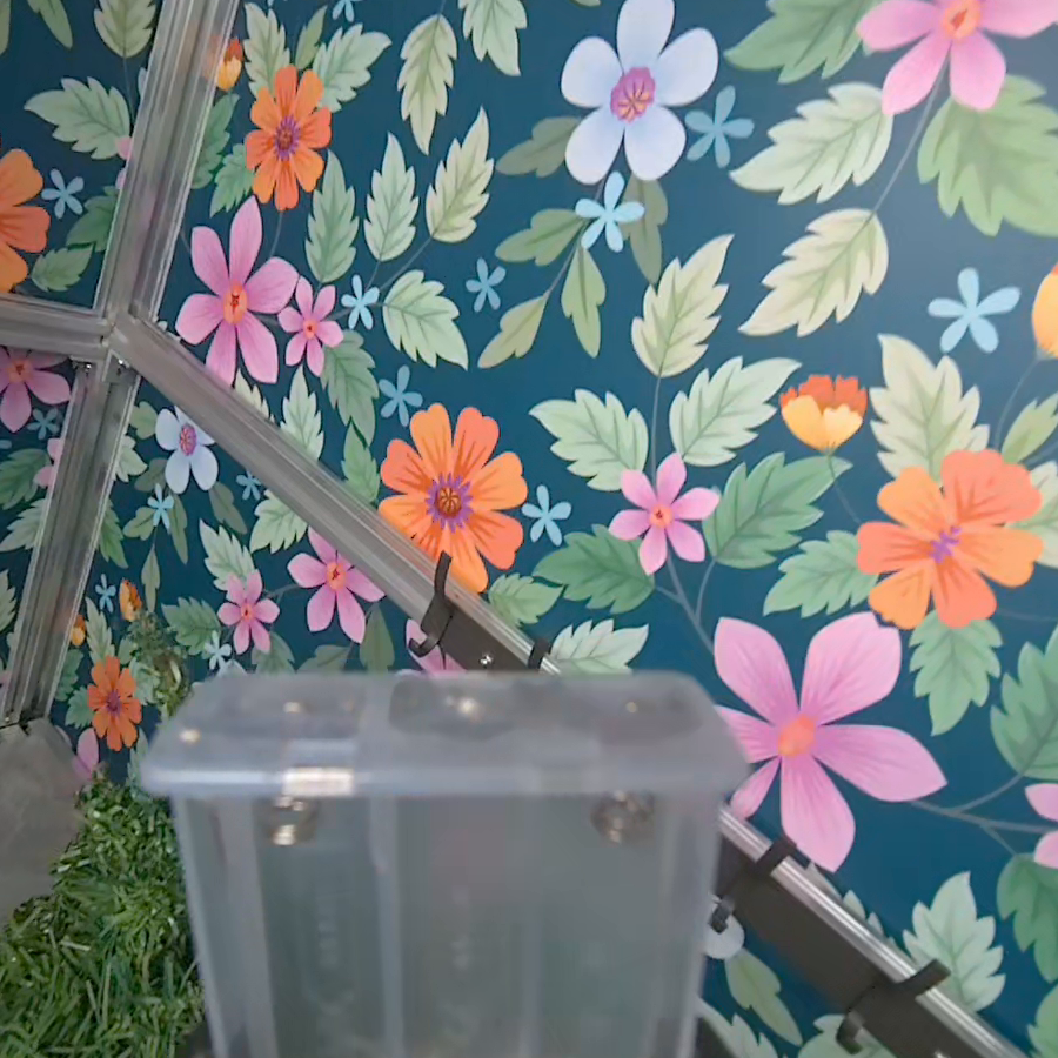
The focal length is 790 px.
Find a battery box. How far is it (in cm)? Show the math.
Location: (439, 904)
Endpoints: (203, 991), (697, 999)
Size in pixels = √((697 − 203)² + (999 − 991)²) = 494 px
Real size ≈ 4.7 cm
Distance = focal length × real size / size in pixels = 790 × 4.7 / 494 = 7.5 cm
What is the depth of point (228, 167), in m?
0.605
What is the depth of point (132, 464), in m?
0.726
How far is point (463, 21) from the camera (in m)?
0.472
